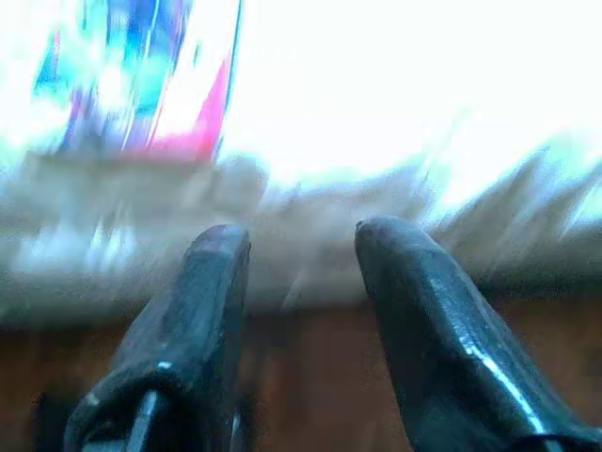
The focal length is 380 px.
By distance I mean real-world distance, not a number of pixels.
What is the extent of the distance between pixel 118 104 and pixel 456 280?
29.6 centimetres

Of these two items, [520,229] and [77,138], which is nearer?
[77,138]

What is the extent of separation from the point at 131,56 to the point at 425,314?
1.057ft

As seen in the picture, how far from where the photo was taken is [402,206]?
12.43 inches

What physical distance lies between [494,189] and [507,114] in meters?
0.07

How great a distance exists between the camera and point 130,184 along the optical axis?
0.30 m

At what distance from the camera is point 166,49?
1.001 ft

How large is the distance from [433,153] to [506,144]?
0.06 metres

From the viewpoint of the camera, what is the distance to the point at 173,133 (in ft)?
0.94

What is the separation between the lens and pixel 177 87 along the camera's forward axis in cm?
29.5

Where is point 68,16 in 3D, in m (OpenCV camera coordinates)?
(-0.189, -0.170, 0.309)

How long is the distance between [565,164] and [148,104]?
346 mm

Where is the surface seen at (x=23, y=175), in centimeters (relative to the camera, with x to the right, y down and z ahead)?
(-21.0, -3.7, 28.8)

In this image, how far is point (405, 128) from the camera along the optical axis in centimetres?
31.2

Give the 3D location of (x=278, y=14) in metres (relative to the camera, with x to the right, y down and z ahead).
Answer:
(-0.018, -0.186, 0.336)

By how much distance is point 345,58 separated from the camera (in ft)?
1.07

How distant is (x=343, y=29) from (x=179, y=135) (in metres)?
0.17

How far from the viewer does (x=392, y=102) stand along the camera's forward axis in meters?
0.32

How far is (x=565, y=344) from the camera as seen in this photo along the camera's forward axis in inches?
31.32
